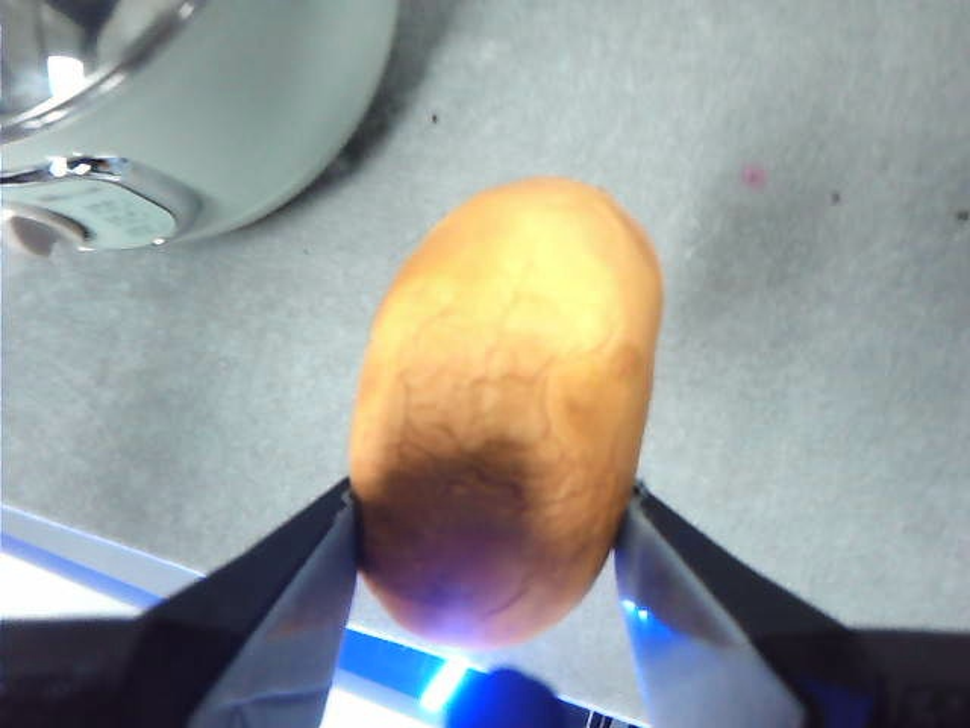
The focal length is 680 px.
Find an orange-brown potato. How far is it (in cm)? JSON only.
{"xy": [503, 398], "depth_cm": 10.5}
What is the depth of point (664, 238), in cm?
33.1
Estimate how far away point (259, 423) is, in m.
0.361
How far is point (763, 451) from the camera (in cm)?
31.3
